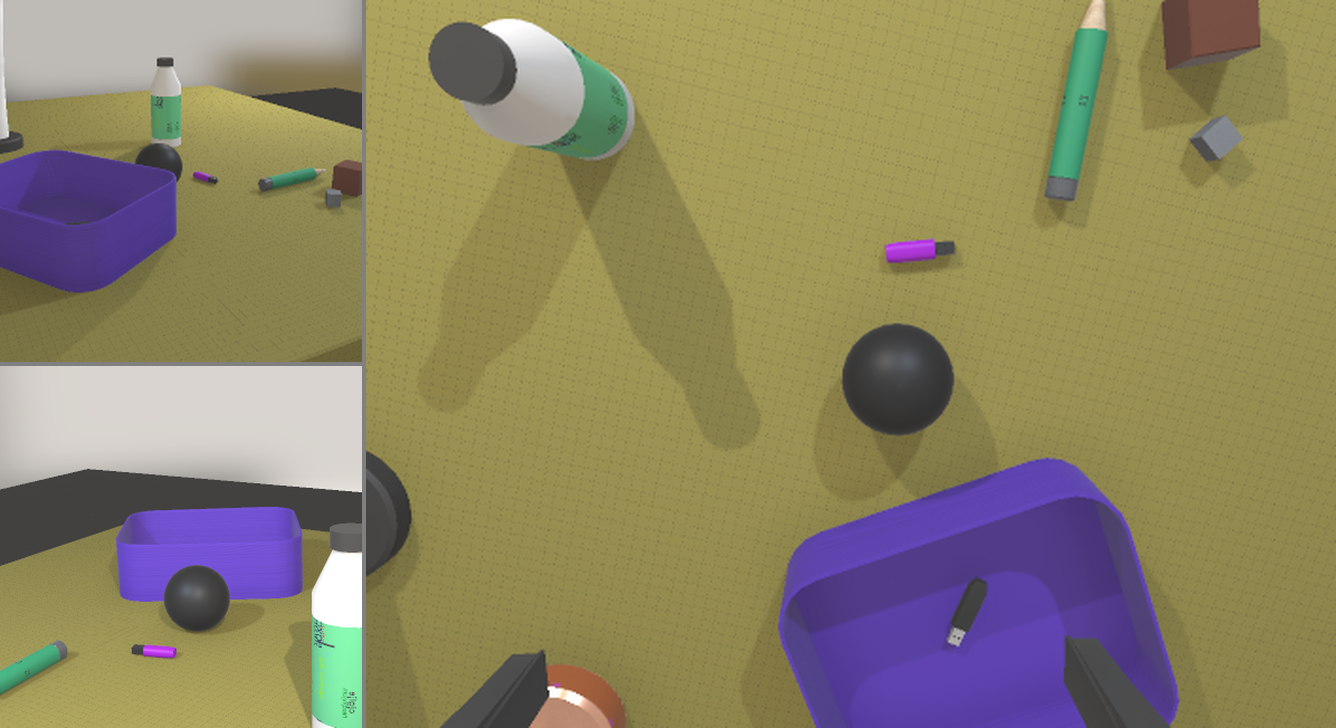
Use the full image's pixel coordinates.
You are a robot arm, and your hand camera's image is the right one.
| distance from camera to the bottle at column 533, row 87 | 0.345m |
| measured depth of the ball at column 898, row 378 | 0.433m |
| viewer distance to the point at column 607, row 123 | 0.424m |
| estimated 3D distance, the cube at column 1212, row 22 to the bin at column 1004, row 676 | 0.423m |
| viewer distance to the block at column 1215, row 138 | 0.458m |
| front-most of the point at column 1217, row 51, the bin at column 1004, row 676 | The point at column 1217, row 51 |
| the plug at column 916, row 251 depth value | 0.476m |
